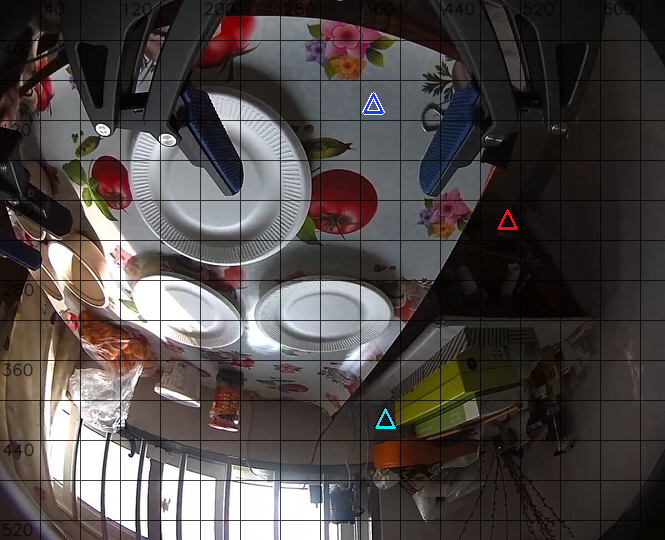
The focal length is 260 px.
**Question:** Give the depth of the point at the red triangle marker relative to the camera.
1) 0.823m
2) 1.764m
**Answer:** 1

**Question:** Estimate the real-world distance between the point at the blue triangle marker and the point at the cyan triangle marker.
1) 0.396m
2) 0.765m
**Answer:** 2

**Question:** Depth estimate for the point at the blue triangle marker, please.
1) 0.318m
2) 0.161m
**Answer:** 2

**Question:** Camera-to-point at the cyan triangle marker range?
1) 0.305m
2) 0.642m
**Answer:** 2

